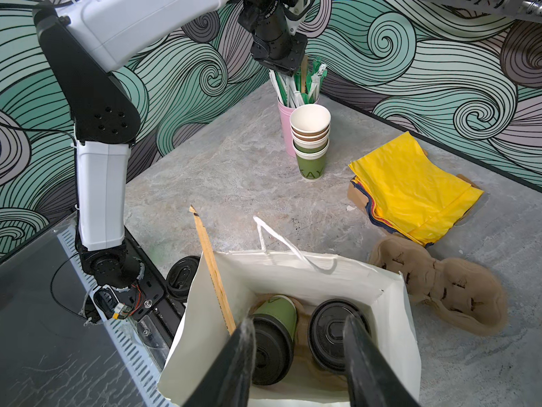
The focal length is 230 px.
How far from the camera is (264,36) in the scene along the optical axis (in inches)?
15.42

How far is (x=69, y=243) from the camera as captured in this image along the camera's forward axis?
25.24 inches

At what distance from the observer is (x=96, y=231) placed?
396mm

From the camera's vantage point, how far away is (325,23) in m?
0.672

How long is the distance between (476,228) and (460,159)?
0.189 m

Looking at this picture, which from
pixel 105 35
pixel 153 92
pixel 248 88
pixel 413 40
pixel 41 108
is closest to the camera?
pixel 105 35

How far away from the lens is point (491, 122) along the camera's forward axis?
1.676ft

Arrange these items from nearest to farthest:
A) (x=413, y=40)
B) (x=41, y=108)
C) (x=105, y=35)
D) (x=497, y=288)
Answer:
(x=105, y=35)
(x=497, y=288)
(x=413, y=40)
(x=41, y=108)

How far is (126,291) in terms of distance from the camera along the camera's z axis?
505mm

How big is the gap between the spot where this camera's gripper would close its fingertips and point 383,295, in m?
0.208

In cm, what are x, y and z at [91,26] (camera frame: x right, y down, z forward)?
(-18.6, -17.2, 25.7)

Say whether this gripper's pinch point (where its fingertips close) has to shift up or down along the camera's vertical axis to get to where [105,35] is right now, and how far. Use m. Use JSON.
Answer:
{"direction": "up", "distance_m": 0.221}

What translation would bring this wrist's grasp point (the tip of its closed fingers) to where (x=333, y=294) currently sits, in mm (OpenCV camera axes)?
(86, 78, 245)

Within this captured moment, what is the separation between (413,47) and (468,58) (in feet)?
0.422

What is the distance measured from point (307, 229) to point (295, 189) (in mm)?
118

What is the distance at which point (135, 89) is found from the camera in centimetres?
67.1

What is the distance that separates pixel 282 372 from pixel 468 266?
0.367 metres

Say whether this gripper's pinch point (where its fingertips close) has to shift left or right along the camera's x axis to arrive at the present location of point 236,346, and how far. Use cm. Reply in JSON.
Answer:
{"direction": "left", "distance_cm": 2.2}

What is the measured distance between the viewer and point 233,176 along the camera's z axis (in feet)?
2.184

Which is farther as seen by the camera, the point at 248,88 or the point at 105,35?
the point at 248,88

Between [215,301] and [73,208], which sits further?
[73,208]

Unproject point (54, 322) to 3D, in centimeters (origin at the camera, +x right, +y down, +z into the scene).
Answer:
(-45.0, 23.1, 53.0)

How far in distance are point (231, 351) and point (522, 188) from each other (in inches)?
30.51

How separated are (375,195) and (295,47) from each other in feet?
1.092

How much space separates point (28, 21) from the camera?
499 millimetres

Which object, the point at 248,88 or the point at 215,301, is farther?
the point at 248,88

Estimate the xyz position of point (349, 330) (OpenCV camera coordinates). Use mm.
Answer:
(32, 47, 89)
